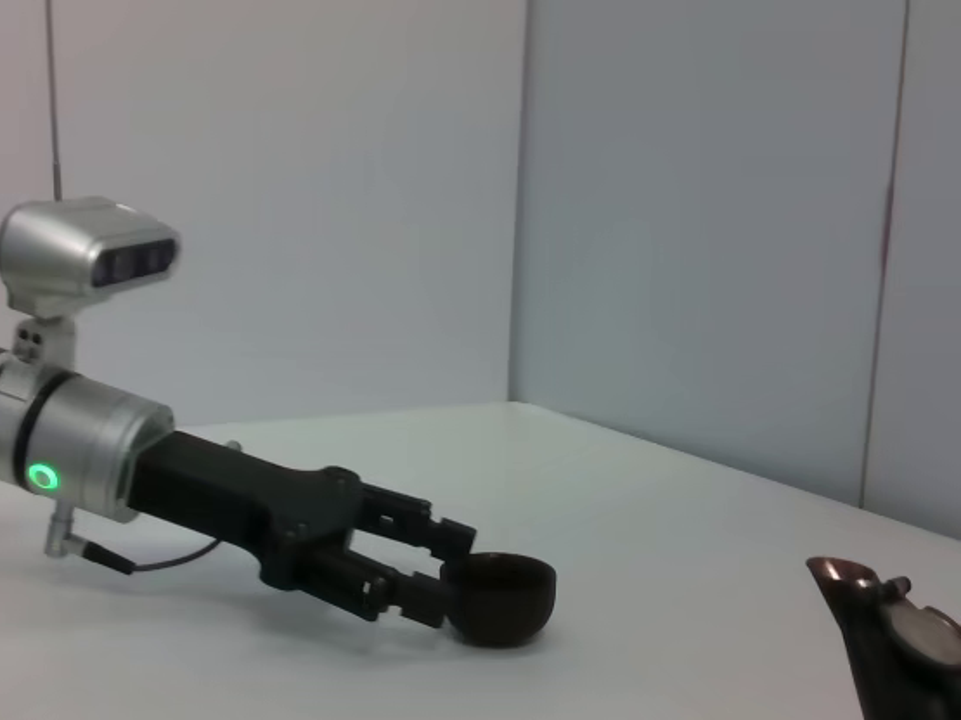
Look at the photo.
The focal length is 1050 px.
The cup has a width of 2 inches.
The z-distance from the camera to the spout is 11 inches.
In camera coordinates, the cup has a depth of 17 inches.
